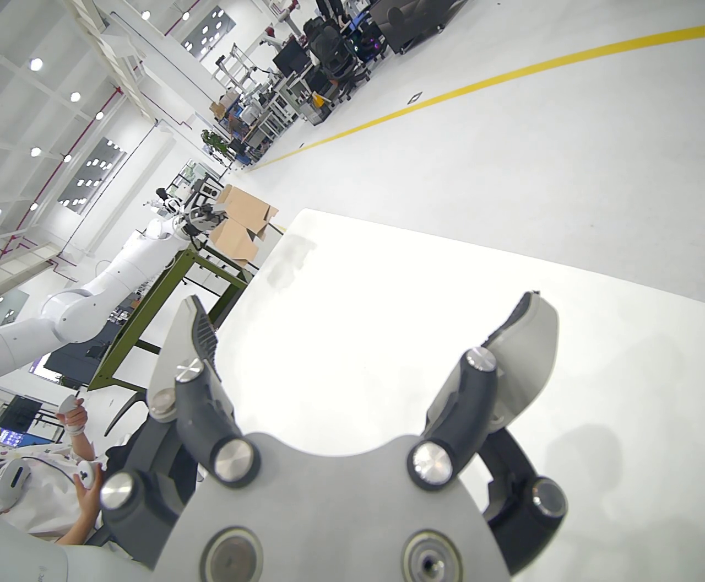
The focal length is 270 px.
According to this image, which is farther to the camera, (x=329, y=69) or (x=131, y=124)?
(x=131, y=124)

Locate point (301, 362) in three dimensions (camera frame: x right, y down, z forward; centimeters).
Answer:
(-9.1, 15.5, 45.9)

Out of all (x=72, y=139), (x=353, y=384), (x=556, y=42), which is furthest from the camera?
(x=72, y=139)

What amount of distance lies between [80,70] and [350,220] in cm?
652.8

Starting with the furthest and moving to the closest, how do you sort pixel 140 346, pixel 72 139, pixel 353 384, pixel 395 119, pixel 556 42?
pixel 72 139
pixel 395 119
pixel 556 42
pixel 140 346
pixel 353 384

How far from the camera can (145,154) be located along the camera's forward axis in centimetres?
479.3

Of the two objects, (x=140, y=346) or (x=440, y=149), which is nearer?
(x=140, y=346)

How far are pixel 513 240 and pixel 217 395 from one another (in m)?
1.141

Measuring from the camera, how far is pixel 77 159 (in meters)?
4.487

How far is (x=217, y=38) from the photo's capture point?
4533 millimetres

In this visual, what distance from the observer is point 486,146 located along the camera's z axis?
1.365 metres

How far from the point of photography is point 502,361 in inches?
3.06

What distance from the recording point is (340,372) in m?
0.384

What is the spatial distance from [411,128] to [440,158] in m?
0.610

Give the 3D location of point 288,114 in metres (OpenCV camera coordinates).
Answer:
(-1.041, -2.547, 4.188)

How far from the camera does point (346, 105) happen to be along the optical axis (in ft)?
10.797

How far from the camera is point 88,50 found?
3779mm

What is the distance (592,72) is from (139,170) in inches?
252.95

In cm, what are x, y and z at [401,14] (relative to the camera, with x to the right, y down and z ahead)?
(44.3, -236.9, 230.6)

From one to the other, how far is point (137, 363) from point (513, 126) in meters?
4.143

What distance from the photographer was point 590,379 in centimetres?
19.6

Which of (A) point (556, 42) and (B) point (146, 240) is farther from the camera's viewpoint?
(A) point (556, 42)

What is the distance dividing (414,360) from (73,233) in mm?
6614
